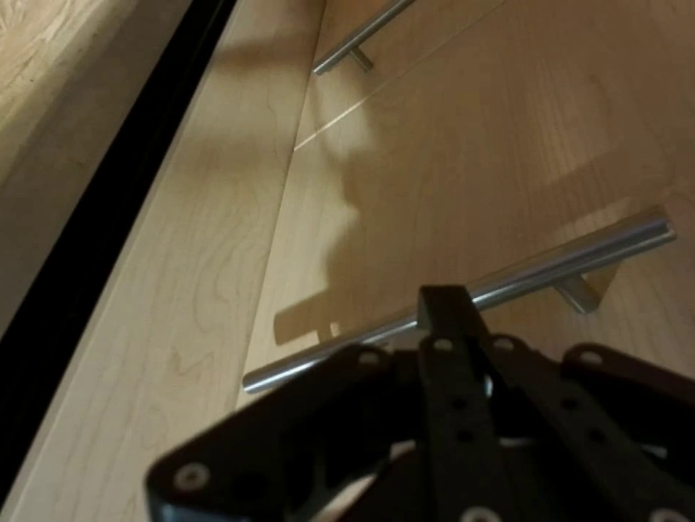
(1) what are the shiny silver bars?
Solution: They're metal bar handles mounted on the wooden fronts.
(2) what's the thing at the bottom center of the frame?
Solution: It's a black robot gripper with visible screws.
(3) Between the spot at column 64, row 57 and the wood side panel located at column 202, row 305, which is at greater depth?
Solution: spot at column 64, row 57
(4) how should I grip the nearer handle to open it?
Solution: Close the fingers around the bar between its mounting posts, then pull straight out from the wooden front.
